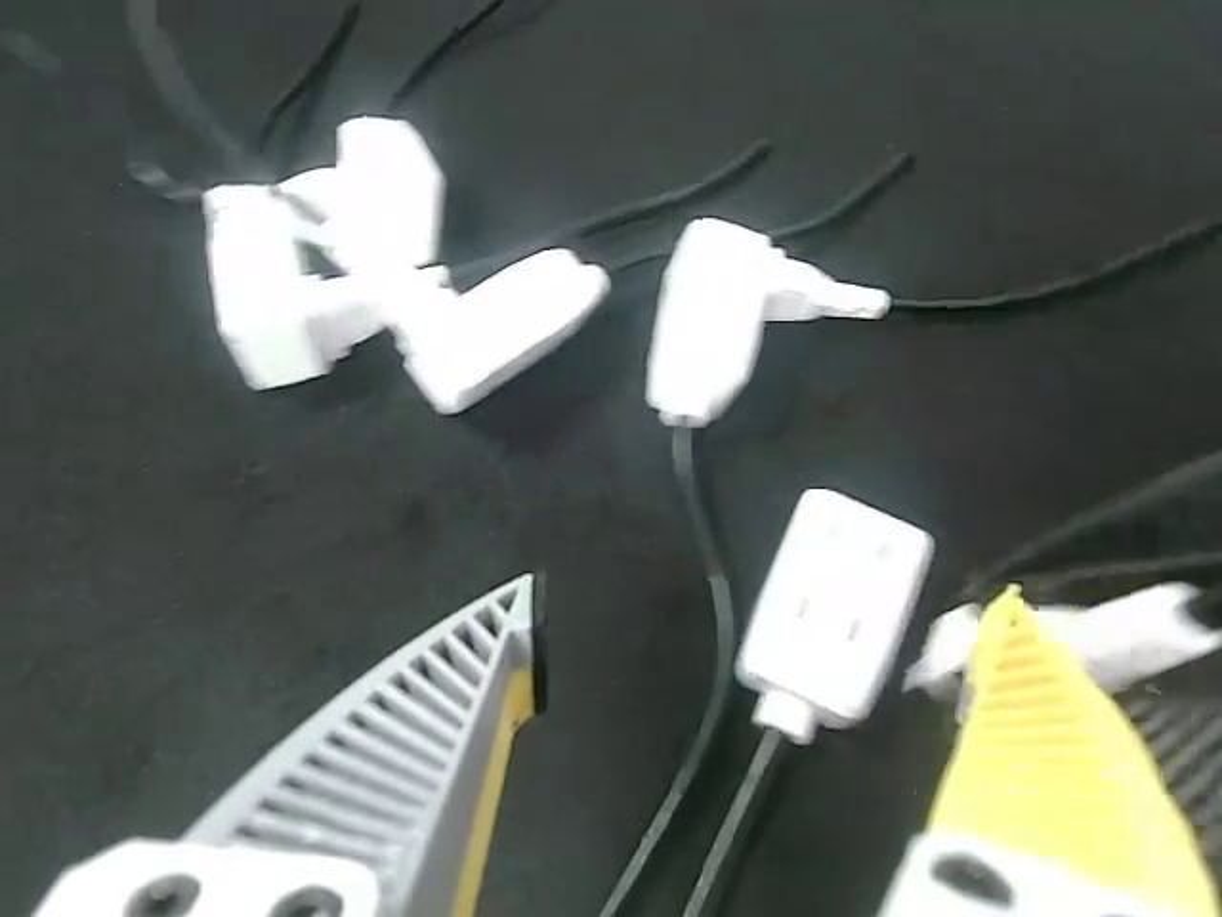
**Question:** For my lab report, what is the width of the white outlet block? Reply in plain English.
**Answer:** It's about 3.2cm across.

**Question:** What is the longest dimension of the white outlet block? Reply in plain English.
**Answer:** Best guess, 5.6cm.

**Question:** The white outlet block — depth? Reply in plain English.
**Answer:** Roughly 19.8cm from the viewpoint.

